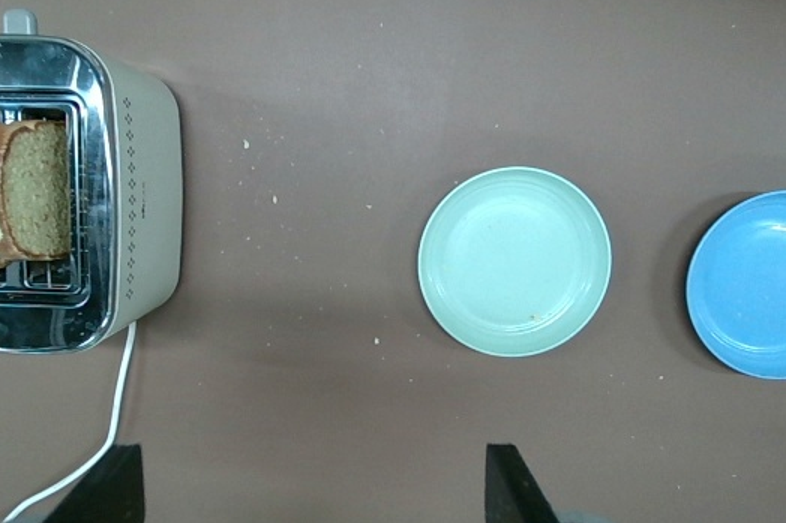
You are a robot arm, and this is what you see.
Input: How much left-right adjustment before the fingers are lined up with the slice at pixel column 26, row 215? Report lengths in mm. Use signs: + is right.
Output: -231
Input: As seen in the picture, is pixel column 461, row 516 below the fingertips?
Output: yes
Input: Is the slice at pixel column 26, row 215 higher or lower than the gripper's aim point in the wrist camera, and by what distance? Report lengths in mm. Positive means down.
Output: -54
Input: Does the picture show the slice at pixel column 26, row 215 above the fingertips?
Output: yes
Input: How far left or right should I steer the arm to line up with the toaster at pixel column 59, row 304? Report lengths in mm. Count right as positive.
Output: -221
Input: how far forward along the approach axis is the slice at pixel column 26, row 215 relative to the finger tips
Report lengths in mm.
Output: 268
